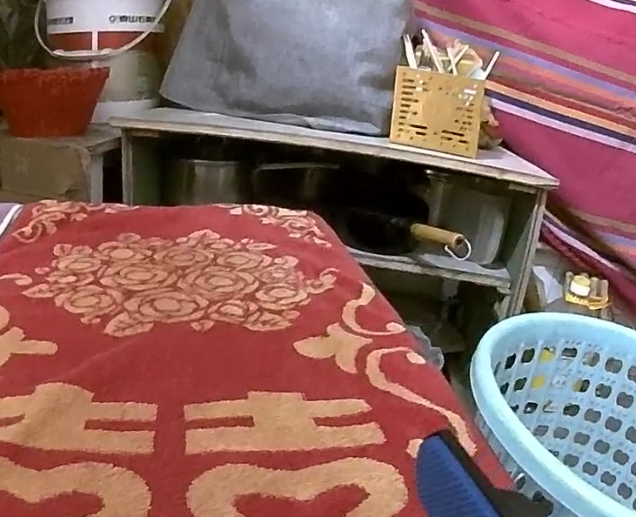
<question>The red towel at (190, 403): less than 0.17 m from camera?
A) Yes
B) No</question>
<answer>B</answer>
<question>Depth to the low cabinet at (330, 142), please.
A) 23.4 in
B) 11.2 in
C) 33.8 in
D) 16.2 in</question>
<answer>C</answer>
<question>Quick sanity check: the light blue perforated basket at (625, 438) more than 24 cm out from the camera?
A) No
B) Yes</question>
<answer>B</answer>
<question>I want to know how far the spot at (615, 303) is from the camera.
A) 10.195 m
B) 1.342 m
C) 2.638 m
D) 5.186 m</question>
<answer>B</answer>
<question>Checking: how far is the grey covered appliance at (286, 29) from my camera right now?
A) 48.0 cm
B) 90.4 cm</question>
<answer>B</answer>
